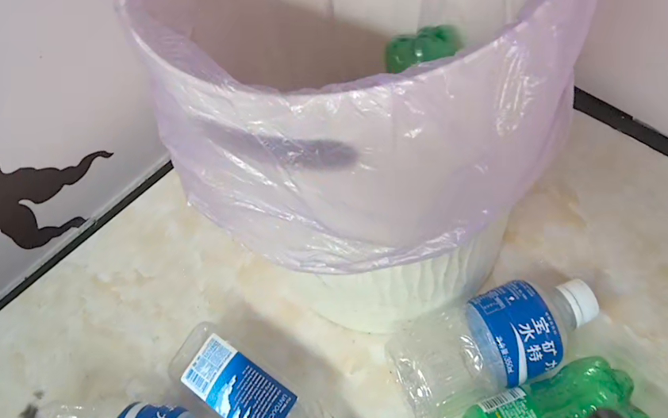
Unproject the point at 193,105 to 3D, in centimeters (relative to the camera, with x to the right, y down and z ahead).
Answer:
(-6.7, -4.7, 24.5)

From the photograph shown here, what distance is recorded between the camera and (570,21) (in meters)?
0.24

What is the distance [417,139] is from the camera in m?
0.23

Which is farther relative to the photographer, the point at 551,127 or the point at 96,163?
the point at 96,163

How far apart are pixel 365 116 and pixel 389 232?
6.6 centimetres

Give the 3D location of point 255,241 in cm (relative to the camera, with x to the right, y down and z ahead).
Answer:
(-4.4, 1.5, 29.6)

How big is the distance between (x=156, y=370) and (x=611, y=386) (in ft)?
1.19

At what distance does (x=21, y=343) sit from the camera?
528 mm

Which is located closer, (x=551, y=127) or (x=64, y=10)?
(x=551, y=127)

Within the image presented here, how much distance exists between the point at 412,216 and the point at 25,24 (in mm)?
431

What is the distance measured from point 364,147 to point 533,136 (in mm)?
87

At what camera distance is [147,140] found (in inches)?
25.66

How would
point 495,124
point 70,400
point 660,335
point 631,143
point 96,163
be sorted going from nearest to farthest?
1. point 495,124
2. point 660,335
3. point 70,400
4. point 631,143
5. point 96,163

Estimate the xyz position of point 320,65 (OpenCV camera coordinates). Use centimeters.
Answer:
(-1.4, -13.4, 50.8)

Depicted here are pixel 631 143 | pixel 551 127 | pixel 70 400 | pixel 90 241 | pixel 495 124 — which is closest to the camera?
pixel 495 124

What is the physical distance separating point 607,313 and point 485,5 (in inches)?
10.08

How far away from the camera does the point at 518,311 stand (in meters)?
0.40

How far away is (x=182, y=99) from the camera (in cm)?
24.9

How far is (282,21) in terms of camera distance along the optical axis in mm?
457

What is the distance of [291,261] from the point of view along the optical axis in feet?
0.97

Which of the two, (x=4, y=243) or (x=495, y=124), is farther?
(x=4, y=243)

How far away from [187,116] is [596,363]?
32.7cm

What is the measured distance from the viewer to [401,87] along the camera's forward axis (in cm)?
21.3
